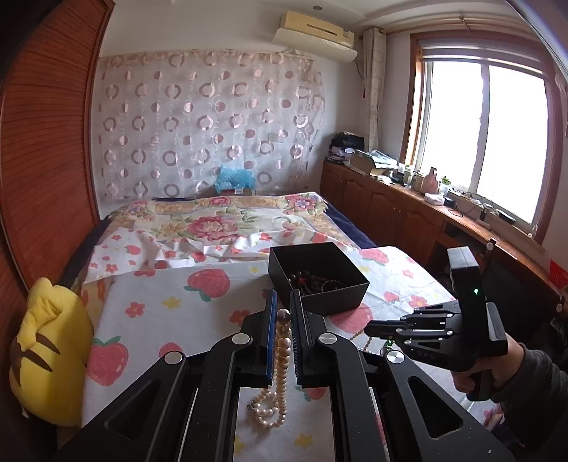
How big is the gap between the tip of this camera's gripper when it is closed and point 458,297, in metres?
0.158

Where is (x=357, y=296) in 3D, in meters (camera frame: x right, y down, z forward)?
(0.117, 0.088, 0.328)

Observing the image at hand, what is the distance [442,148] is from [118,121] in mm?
2952

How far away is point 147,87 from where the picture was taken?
129.2 centimetres

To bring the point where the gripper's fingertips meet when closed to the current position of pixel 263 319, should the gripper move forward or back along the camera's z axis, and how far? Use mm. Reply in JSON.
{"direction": "back", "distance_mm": 35}

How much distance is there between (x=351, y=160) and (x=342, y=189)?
1.006 ft

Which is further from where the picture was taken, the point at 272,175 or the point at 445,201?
the point at 272,175

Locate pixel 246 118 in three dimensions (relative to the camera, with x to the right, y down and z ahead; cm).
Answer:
(-35.6, -116.7, 181.7)

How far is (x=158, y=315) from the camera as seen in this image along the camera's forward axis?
0.923ft

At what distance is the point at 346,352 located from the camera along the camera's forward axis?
69 mm

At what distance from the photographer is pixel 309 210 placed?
1455 mm

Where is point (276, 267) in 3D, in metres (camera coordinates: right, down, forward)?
(-0.013, 0.042, 0.356)

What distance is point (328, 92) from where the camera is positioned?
1.911 m

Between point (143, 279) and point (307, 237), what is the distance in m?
0.763

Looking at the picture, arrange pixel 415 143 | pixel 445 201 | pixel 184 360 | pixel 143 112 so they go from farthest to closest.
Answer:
pixel 415 143, pixel 143 112, pixel 445 201, pixel 184 360

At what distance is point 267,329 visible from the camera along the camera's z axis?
87 millimetres

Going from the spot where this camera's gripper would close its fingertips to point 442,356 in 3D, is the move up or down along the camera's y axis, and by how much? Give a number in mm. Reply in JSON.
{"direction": "down", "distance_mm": 72}

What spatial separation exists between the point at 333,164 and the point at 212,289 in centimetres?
212.5

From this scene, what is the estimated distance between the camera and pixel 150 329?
0.838ft

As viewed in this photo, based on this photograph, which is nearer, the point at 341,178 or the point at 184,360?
the point at 184,360

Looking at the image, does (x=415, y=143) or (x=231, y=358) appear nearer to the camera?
(x=231, y=358)

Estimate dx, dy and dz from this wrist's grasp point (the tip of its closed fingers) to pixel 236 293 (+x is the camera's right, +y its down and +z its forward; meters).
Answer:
(-0.077, 0.051, 0.220)

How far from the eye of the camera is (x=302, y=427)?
0.567 feet

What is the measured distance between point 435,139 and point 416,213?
90.4cm

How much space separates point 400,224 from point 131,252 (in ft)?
5.534

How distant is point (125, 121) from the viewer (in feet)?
4.479

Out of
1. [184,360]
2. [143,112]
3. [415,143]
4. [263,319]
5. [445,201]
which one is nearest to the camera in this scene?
[184,360]
